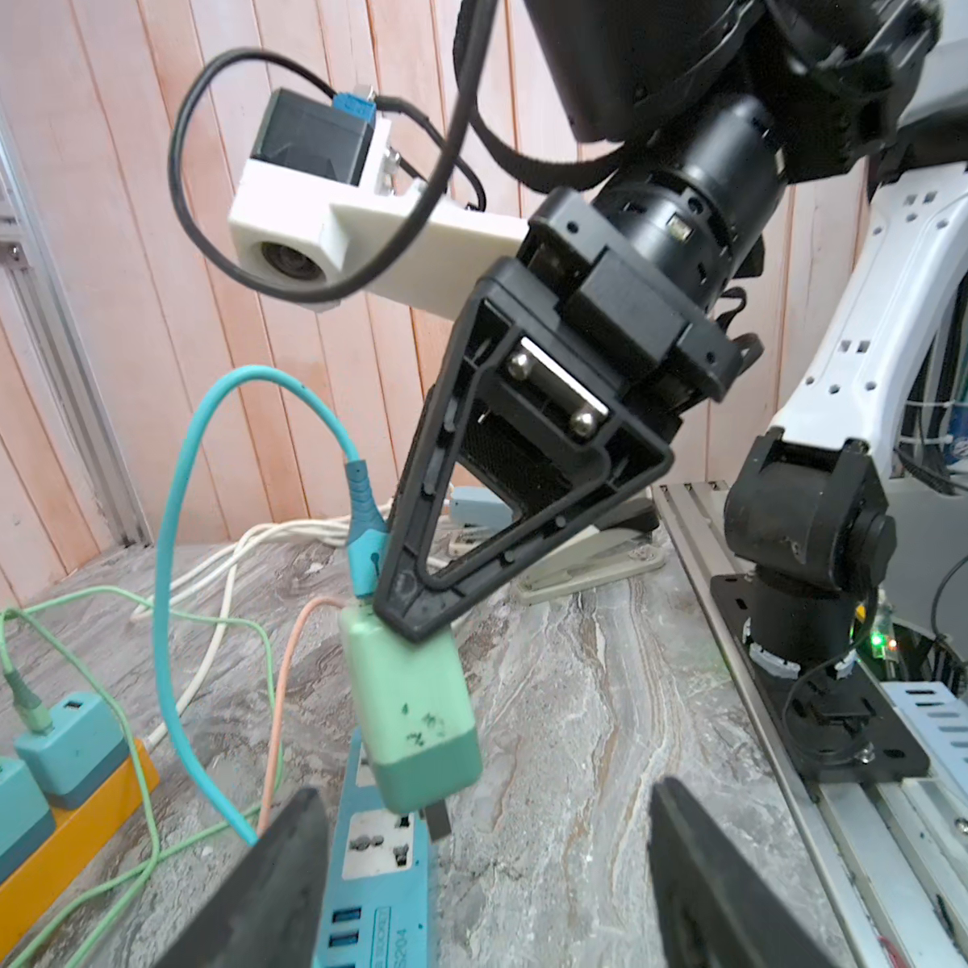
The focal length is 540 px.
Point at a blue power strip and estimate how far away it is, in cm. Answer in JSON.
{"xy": [377, 889], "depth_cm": 24.8}
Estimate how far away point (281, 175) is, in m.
0.148
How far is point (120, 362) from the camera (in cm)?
67.7
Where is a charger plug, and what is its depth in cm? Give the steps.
Location: (414, 721)
Edge pixels: (356, 715), (467, 686)
Apparent size = √((467 − 356)² + (715 − 686)²) = 115 px
True size ≈ 2.9 cm
Distance from the camera = focal length × true size ÷ apparent size = 540 × 2.9 ÷ 115 = 13.6 cm
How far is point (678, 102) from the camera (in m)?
0.161
